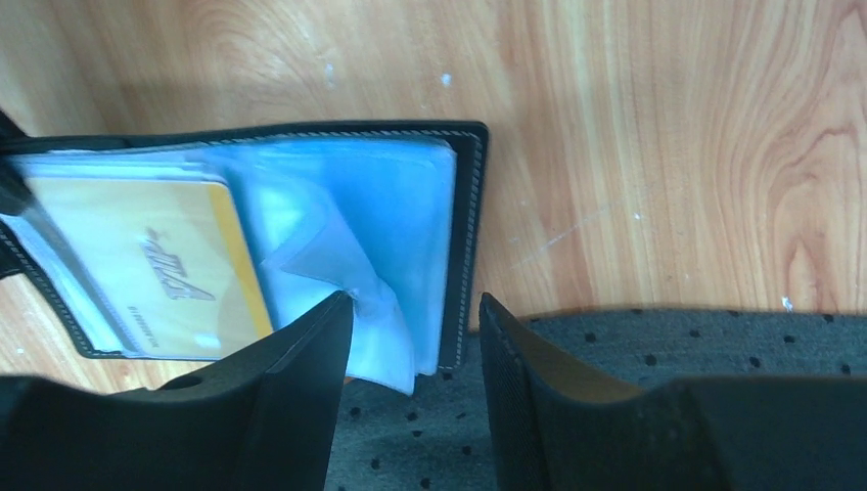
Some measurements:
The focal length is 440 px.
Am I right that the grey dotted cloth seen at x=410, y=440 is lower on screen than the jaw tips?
Yes.
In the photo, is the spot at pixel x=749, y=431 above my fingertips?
No.
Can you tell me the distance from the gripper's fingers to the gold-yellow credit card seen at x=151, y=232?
8.2 cm.
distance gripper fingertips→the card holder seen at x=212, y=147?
7.6 cm.
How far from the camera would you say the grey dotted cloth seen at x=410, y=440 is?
19.1 cm.
